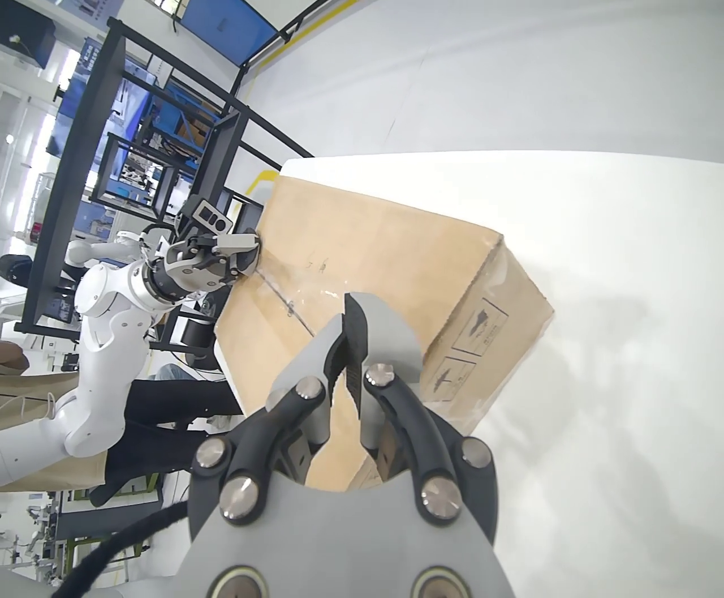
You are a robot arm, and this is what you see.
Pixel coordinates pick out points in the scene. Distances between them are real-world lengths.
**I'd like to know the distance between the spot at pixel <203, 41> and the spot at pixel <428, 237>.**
approx 462.0 cm

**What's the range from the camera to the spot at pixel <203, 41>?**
That's 301.3 cm.

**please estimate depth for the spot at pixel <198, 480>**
Looks like 6.3 cm.

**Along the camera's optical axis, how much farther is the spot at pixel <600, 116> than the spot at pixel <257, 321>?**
It's 42.3 cm farther away.

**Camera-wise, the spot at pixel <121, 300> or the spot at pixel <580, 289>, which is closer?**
I'd say the spot at pixel <580, 289>.

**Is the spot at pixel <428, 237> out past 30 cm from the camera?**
No.

